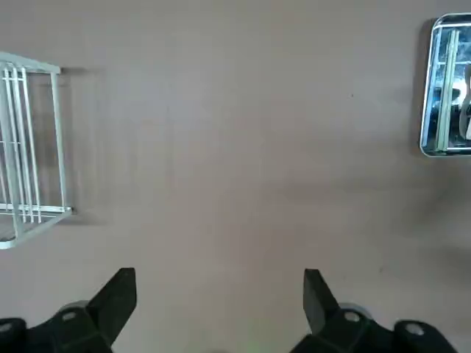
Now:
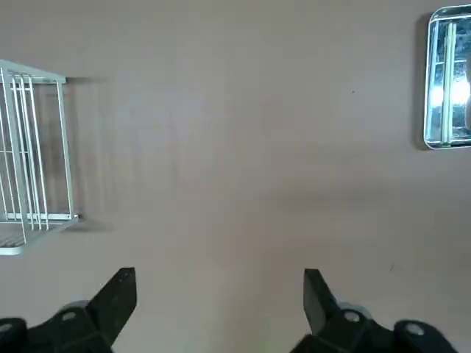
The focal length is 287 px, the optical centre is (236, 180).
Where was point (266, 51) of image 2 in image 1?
[267, 50]
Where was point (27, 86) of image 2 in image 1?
[20, 76]
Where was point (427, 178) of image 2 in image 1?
[420, 184]
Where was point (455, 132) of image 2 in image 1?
[451, 140]
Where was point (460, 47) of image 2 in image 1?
[461, 55]
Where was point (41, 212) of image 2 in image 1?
[33, 204]
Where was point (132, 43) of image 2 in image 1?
[130, 35]
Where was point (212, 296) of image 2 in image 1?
[203, 292]
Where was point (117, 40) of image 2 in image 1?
[115, 31]
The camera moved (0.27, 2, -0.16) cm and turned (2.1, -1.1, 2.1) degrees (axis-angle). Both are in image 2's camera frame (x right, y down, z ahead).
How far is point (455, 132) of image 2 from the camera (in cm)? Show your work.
Match in image 1: (451, 140)
Lens distortion: small
With the camera's turn undone = (451, 140) rotated by (-2.1, 1.1, -2.1) degrees = (457, 142)
Parallax in y = 142 − 132 = 10 px
Pixels from centre = 142 − 180 = -38 px
Depth = (focal length × move down − pixels from centre × move ahead) / parallax = (287 × 2 − (-38) × (-0.16)) / 10 = (574 − 6.08) / 10 = 567.92 / 10 = 56.8 cm
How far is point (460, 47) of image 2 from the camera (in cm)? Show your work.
Match in image 1: (461, 55)
Lens distortion: small
With the camera's turn undone = (461, 55) rotated by (-2.1, 1.1, -2.1) degrees = (462, 57)
Parallax in y = 57 − 47 = 10 px
Pixels from centre = 57 − 180 = -123 px
Depth = (focal length × move down − pixels from centre × move ahead) / parallax = (287 × 2 − (-123) × (-0.16)) / 10 = (574 − 19.68) / 10 = 554.32 / 10 = 55.4 cm
